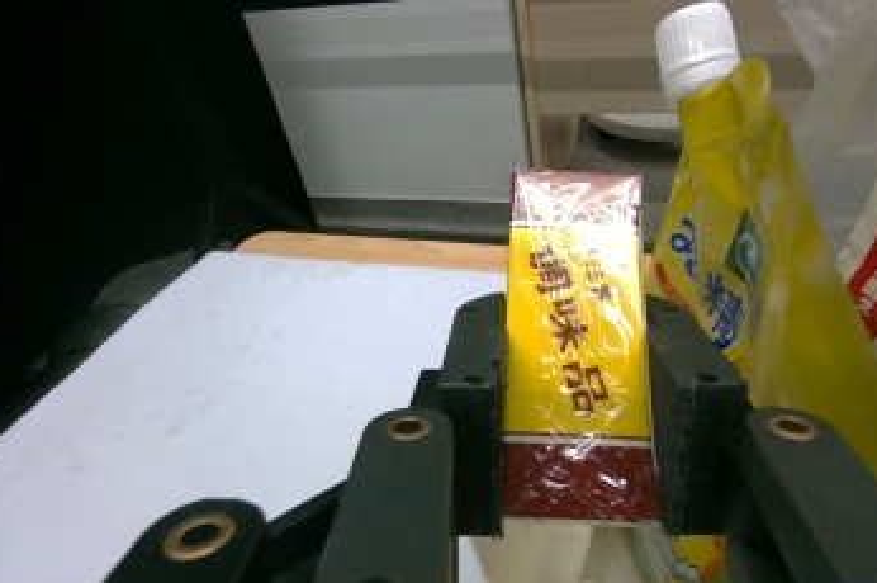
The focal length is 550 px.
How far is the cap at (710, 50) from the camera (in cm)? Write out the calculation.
True span ≈ 1.9 cm
Edge pixels: (661, 63), (737, 44)
Span in the image = √((737 − 661)² + (63 − 44)²) = 78 px
Distance from the camera = focal length × true span / span in the image = 550 × 1.9 / 78 = 13.4 cm
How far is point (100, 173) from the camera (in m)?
1.255
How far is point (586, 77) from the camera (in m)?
1.299
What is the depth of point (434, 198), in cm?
158.6
